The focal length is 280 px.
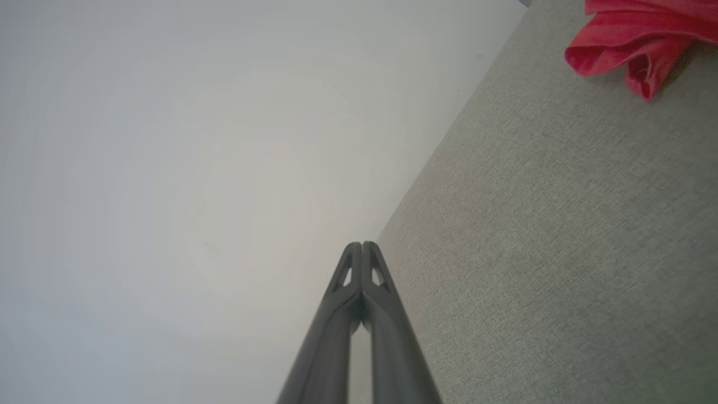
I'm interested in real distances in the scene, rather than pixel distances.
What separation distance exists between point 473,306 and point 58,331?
99.5cm

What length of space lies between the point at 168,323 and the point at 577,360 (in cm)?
99.8

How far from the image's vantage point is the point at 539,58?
0.24 metres

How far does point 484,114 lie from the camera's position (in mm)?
289

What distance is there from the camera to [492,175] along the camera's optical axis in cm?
23.4

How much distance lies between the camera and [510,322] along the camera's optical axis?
6.76 inches

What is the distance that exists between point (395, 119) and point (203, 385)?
96.2 centimetres

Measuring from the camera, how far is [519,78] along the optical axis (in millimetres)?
253

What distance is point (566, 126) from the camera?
18.3 centimetres

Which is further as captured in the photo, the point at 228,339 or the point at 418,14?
the point at 228,339

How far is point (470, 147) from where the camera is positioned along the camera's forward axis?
0.29 meters

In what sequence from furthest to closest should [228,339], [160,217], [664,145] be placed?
[228,339] → [160,217] → [664,145]

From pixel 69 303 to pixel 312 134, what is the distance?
761 millimetres

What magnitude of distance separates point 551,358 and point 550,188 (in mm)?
103

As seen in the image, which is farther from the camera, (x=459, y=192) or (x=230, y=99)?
(x=230, y=99)

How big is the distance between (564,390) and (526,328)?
35mm

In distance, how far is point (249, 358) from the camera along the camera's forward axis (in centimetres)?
91.6

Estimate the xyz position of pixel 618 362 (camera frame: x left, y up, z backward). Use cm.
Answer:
(-11.6, -6.3, -11.8)

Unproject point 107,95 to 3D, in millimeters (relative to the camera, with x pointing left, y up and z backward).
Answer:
(496, 249, -526)

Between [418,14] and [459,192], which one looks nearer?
[459,192]

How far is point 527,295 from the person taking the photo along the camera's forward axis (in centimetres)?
16.8

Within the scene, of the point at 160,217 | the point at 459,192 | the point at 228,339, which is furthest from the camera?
the point at 228,339

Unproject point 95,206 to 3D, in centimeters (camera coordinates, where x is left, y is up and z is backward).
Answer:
(61.7, 3.7, -62.7)
